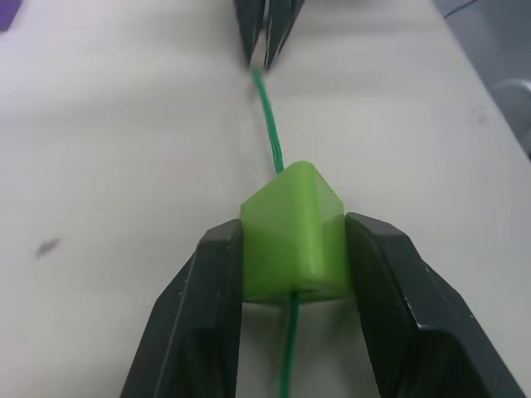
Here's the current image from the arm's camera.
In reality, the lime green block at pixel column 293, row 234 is 2.8 centimeters wide.
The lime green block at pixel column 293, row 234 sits 7.9 centimeters from the camera.
